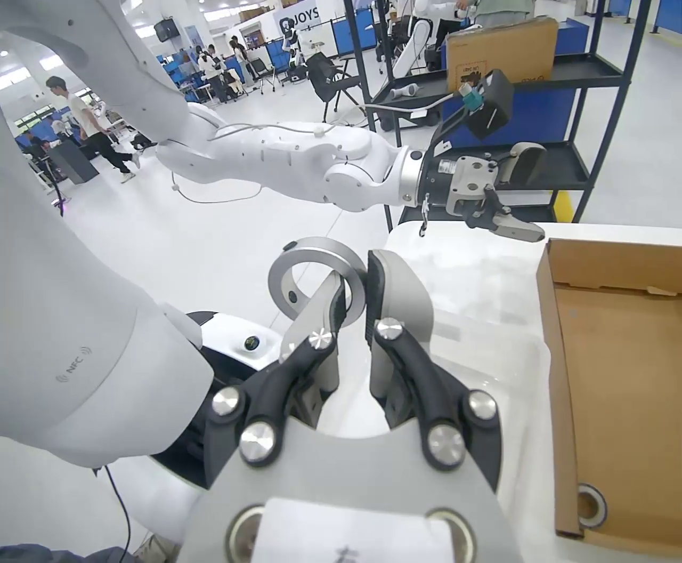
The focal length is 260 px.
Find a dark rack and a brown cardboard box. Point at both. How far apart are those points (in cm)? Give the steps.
Dark rack: pixel (581, 71), depth: about 70.9 cm
Brown cardboard box: pixel (522, 49), depth: about 67.9 cm
Offset in the image plane: about 21.5 cm
Depth offset = 70.9 - 67.9 = 3.0 cm
Straight-line distance = sqrt(offset in the image plane^2 + depth offset^2) = sqrt(21.5^2 + 3.0^2) = 21.7 cm
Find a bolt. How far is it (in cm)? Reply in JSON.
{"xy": [446, 442], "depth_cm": 5.6}
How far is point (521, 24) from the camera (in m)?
0.65
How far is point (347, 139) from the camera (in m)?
0.32
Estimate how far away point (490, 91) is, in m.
0.22
